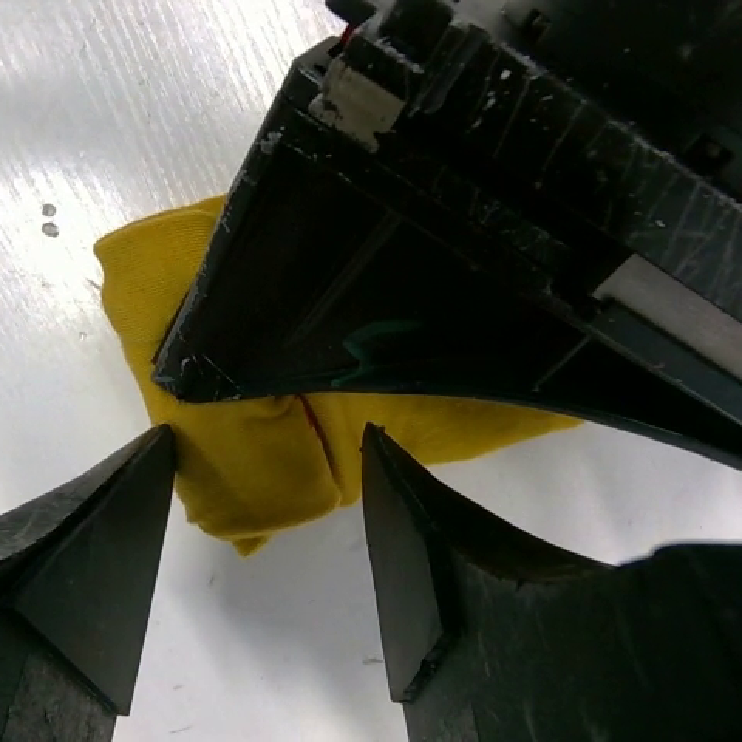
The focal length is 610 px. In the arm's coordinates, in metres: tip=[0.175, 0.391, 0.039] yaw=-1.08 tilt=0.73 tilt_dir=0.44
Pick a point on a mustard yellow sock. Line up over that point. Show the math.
Mustard yellow sock: at (266, 464)
Where the gripper would land: (266, 439)
Gap right in the image ≈ 0.000 m
Gap up in the image ≈ -0.007 m
Image right, in the arm's axes = (cos(yaw), sin(yaw)) = (cos(-1.08), sin(-1.08)) = (0.471, -0.882)
Image up, in the arm's axes = (-sin(yaw), cos(yaw)) = (0.882, 0.471)
Move = gap right * image right + gap up * image up = 0.000 * (0.471, -0.882) + (-0.007) * (0.882, 0.471) = (-0.006, -0.003) m
Target = tip + move = (0.175, 0.391) + (-0.006, -0.003) = (0.169, 0.388) m
Distance to move = sqrt((-0.006)^2 + (-0.003)^2) = 0.007 m
Lined up before moving (within 0.02 m)? 0.007 < 0.02, so yes
